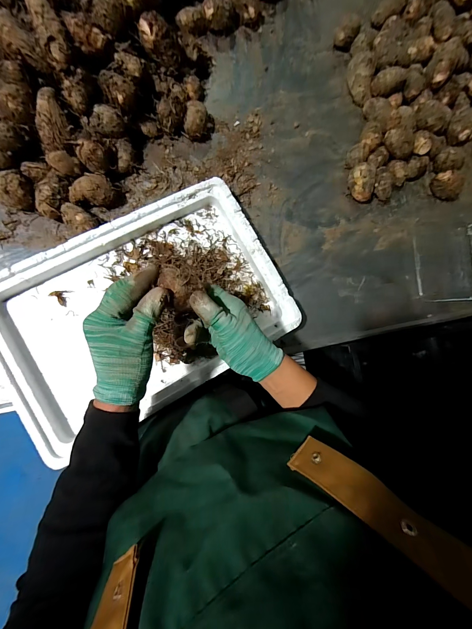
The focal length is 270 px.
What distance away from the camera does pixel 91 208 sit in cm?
47.4

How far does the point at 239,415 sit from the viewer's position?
36.2cm

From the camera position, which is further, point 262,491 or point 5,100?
point 5,100

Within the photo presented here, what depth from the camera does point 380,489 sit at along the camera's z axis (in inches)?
7.09

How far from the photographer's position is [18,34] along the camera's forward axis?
0.366 m

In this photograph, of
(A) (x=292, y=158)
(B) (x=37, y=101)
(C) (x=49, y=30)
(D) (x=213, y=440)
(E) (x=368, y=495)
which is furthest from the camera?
(A) (x=292, y=158)

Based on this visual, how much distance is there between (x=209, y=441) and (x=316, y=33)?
82.9cm

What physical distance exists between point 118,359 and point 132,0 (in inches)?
20.63

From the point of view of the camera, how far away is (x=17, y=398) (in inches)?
15.70

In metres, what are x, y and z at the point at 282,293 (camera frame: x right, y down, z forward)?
(0.080, -0.036, 0.465)

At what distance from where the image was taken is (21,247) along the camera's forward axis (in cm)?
45.9

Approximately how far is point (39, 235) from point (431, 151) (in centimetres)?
77.9

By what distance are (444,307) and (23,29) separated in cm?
82.2

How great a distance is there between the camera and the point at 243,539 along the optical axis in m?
0.174

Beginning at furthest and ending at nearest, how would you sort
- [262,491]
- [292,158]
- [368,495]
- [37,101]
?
[292,158], [37,101], [262,491], [368,495]

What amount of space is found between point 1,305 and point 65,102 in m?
0.331

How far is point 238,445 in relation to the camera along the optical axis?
0.261 metres

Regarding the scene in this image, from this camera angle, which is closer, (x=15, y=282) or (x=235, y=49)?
(x=15, y=282)

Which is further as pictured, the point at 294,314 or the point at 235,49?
the point at 235,49

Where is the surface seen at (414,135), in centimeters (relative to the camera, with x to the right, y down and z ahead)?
(34.3, -34.5, 52.7)

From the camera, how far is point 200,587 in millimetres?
157

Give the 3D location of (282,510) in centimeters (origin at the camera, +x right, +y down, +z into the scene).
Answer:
(3.3, 13.7, 18.6)

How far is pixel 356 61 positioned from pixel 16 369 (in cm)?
83.2
